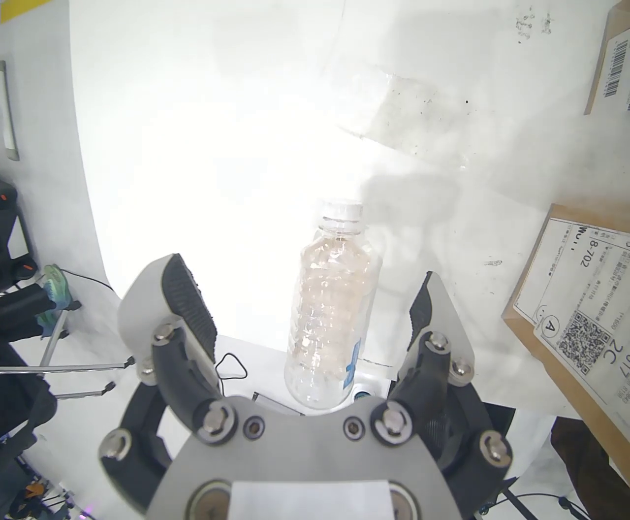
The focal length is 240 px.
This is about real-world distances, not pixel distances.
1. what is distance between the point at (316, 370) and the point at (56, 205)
Roughly 163.4 cm.
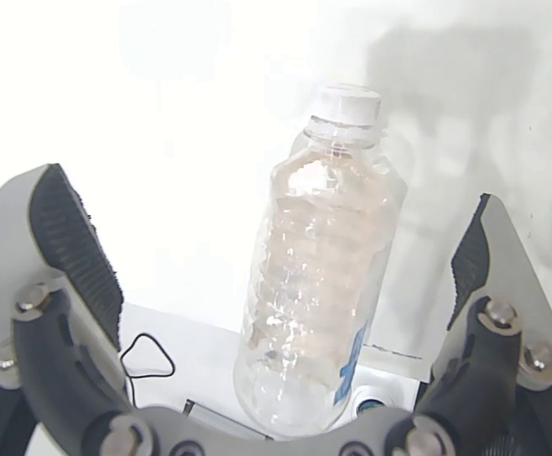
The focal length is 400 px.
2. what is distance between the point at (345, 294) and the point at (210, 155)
Roughly 10.8 cm.
